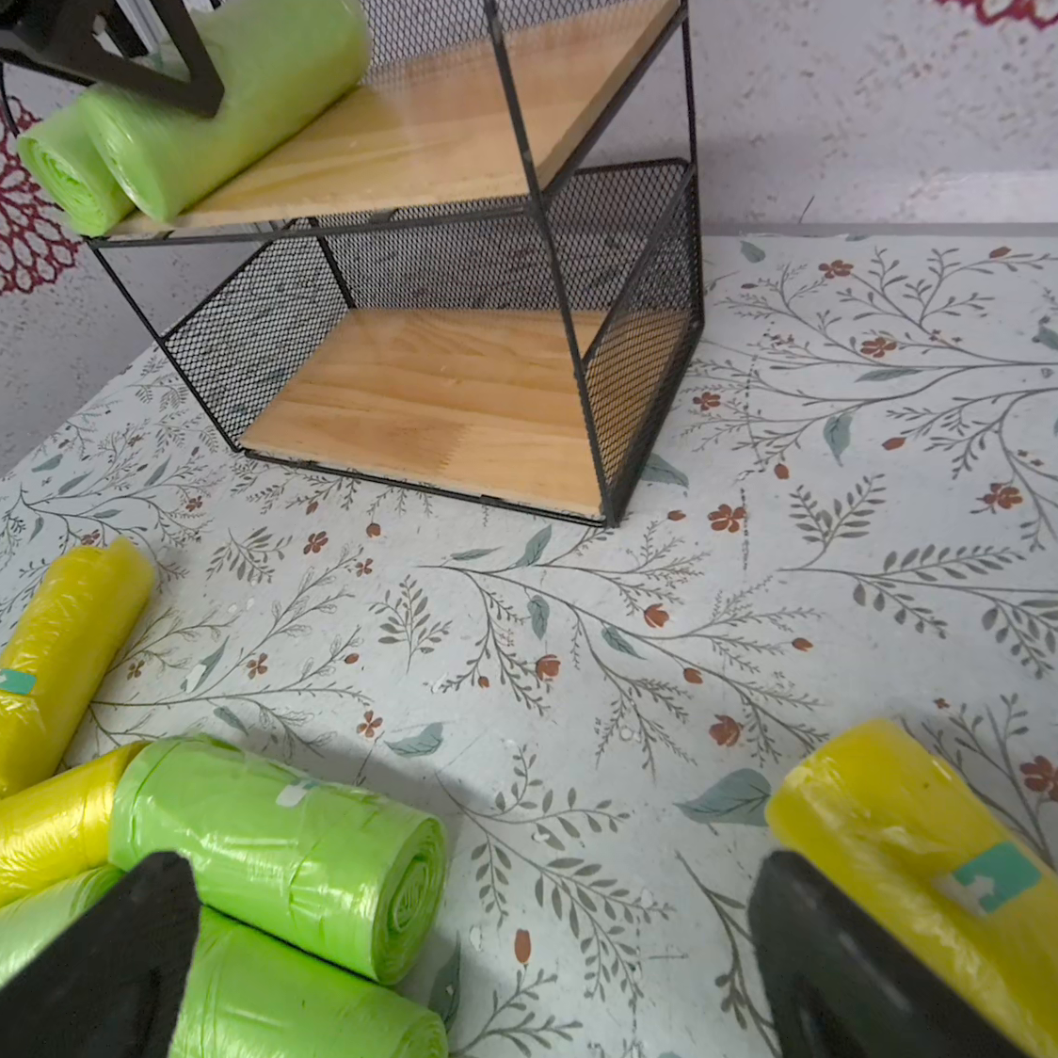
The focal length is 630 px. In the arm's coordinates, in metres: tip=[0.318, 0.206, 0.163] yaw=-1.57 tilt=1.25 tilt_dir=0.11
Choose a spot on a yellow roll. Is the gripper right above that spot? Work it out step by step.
Yellow roll: at (944, 859)
Going straight down, the gripper lands at: (632, 1046)
Offset right in the picture ≈ 0.093 m
Offset up in the picture ≈ 0.028 m
Picture right, in the arm's axes = (cos(yaw), sin(yaw)) = (cos(-1.57), sin(-1.57)) = (0.001, -1.000)
Picture up, in the arm's axes = (-sin(yaw), cos(yaw)) = (1.000, 0.001)
Move = offset right * picture right + offset up * picture up = 0.093 * (0.001, -1.000) + 0.028 * (1.000, 0.001) = (0.028, -0.093) m
Target = tip + move = (0.318, 0.206) + (0.028, -0.093) = (0.346, 0.113) m
Length of the move = sqrt(0.028^2 + (-0.093)^2) = 0.097 m
Lined up (within 0.02 m)? 0.097 >= 0.02, so no
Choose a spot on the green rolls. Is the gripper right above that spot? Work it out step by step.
Green rolls: at (300, 849)
Going straight down, the gripper lands at: (632, 1046)
Offset right in the picture ≈ -0.098 m
Offset up in the picture ≈ 0.048 m
Picture right, in the arm's axes = (cos(yaw), sin(yaw)) = (cos(-1.57), sin(-1.57)) = (0.001, -1.000)
Picture up, in the arm's axes = (-sin(yaw), cos(yaw)) = (1.000, 0.001)
Move = offset right * picture right + offset up * picture up = -0.098 * (0.001, -1.000) + 0.048 * (1.000, 0.001) = (0.048, 0.098) m
Target = tip + move = (0.318, 0.206) + (0.048, 0.098) = (0.366, 0.304) m
Length of the move = sqrt(0.048^2 + 0.098^2) = 0.109 m
Lined up (within 0.02 m)? 0.109 >= 0.02, so no
